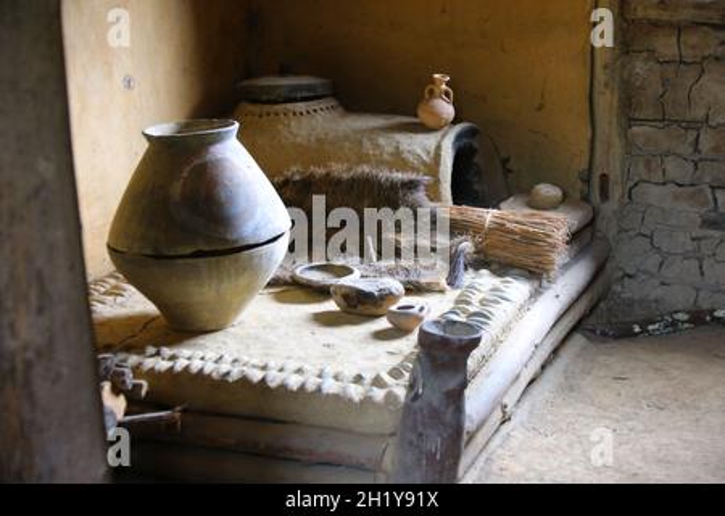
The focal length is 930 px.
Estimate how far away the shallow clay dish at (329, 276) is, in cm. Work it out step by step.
Edge pixels: (291, 275), (360, 275)
Real span ≈ 29.6 cm
Span in the image = 360 - 291 = 69 px
Distance from the camera = focal length × real span / span in the image = 930 × 29.6 / 69 = 399.0 cm
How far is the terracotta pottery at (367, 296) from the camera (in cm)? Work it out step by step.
Edge pixels: (330, 293), (405, 293)
Real span ≈ 28.7 cm
Span in the image = 405 - 330 = 75 px
Distance from the camera = focal length × real span / span in the image = 930 × 28.7 / 75 = 355.9 cm
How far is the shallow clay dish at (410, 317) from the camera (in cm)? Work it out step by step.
Edge pixels: (386, 313), (427, 313)
Real span ≈ 15.3 cm
Span in the image = 427 - 386 = 41 px
Distance from the camera = focal length × real span / span in the image = 930 × 15.3 / 41 = 347.0 cm
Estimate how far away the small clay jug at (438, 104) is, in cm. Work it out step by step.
Edge pixels: (435, 73), (435, 129)
Real span ≈ 27.4 cm
Span in the image = 129 - 73 = 56 px
Distance from the camera = focal length × real span / span in the image = 930 × 27.4 / 56 = 455.0 cm
